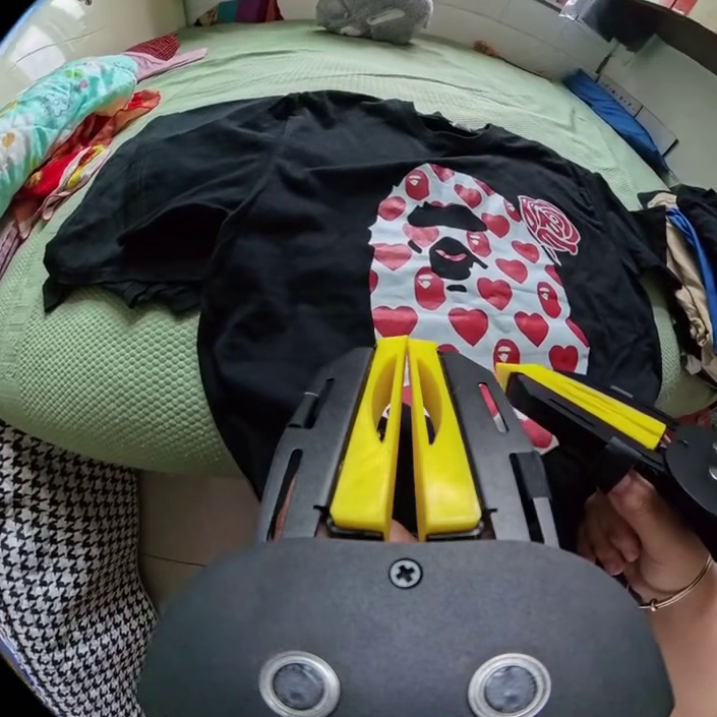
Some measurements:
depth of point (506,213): 36 cm.
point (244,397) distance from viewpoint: 25 cm.
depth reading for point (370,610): 4 cm.
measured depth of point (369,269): 31 cm.
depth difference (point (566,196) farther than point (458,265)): 7 cm.
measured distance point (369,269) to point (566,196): 43 cm.
